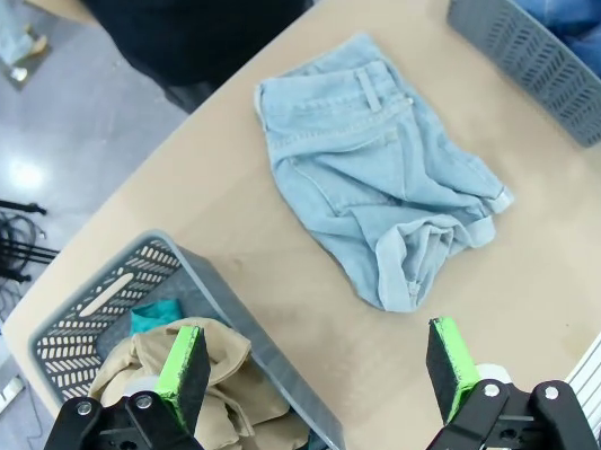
**Question:** To look directly at the teal garment near column 147, row 317, should a person sharing the camera's viewpoint turn left or right?
**Answer:** Left

**Question:** To bring the pale washed denim near column 370, row 171 into the middle of the view after focusing on the darker blue denim near column 573, row 5, should I tell the operator to pan left or right?
**Answer:** Left

**Question:** A person stands in front of the camera, facing it. Which of their hands, left or right, is farther from the darker blue denim near column 573, row 5?
**Answer:** Right

